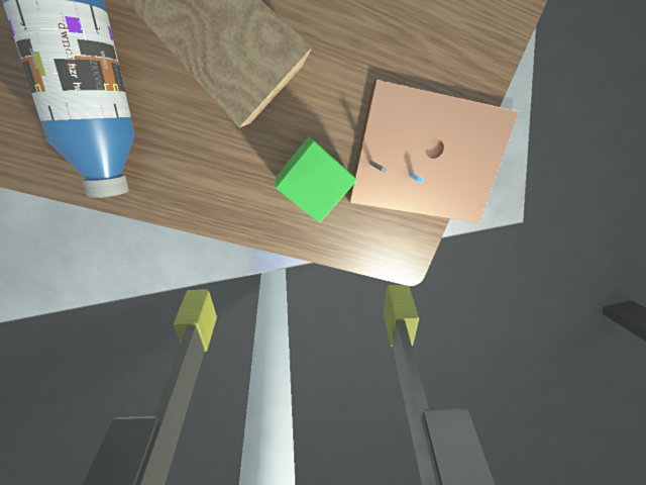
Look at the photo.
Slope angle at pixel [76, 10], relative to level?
approx. 45 deg
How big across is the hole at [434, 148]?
approx. 1.8 cm
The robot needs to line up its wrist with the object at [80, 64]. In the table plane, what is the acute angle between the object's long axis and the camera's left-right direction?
approx. 88 deg
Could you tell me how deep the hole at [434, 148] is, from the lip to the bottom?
approx. 0.8 cm
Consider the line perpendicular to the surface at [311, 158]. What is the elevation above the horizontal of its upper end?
approx. 90 deg
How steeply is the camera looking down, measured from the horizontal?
approx. 68 deg
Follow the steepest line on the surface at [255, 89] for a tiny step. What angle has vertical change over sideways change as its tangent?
approx. 36 deg
